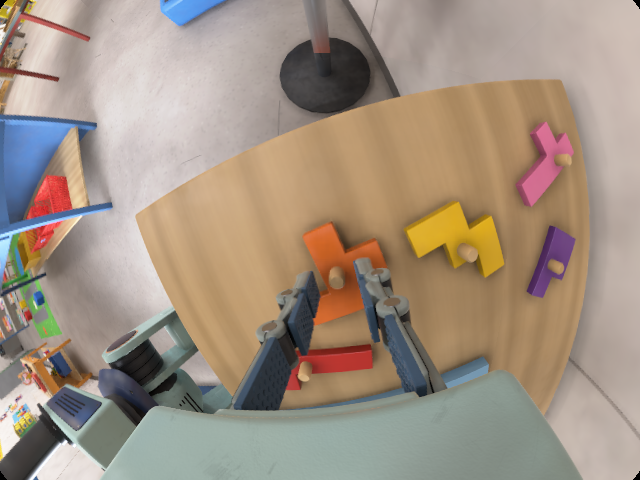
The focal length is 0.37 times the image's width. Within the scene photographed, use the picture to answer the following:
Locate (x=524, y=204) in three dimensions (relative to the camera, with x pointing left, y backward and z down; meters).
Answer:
(-0.212, -0.181, -0.037)

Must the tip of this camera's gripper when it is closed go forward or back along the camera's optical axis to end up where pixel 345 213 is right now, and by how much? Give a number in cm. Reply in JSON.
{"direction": "forward", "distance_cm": 3.4}

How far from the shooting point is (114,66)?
2.867ft

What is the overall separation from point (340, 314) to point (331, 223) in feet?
0.275

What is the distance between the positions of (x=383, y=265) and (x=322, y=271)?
2.05 inches

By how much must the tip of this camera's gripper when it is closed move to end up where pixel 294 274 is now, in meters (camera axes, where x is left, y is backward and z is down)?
(0.035, -0.050, -0.004)

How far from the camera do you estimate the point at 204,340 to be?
247 millimetres

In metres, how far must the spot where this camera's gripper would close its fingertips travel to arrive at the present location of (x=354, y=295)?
0.044

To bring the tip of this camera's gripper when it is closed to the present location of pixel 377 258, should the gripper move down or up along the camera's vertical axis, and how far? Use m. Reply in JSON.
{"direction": "up", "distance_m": 0.021}

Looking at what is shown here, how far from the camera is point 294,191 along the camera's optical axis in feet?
0.652

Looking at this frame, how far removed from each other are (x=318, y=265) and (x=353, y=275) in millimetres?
31

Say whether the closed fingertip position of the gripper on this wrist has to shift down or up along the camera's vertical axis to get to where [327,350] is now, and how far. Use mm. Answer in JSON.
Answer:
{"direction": "down", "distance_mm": 79}

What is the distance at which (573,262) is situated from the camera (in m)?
0.188

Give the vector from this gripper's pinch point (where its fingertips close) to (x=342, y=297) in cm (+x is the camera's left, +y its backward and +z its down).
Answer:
(-0.8, -3.9, 1.5)

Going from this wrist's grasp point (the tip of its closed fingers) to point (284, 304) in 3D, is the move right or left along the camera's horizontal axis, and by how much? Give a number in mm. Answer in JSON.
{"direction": "left", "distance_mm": 34}

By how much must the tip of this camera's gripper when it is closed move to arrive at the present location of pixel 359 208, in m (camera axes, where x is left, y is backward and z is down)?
(-0.022, -0.032, -0.063)

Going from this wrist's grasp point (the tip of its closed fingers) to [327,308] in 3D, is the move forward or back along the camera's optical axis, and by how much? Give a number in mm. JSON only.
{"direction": "forward", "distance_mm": 43}

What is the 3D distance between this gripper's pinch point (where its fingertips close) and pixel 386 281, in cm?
4.2

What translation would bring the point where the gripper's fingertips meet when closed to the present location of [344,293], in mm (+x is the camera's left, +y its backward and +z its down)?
(-10, -38, 11)

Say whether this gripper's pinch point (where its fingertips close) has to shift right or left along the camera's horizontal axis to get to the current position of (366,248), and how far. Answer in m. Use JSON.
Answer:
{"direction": "right", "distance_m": 0.027}
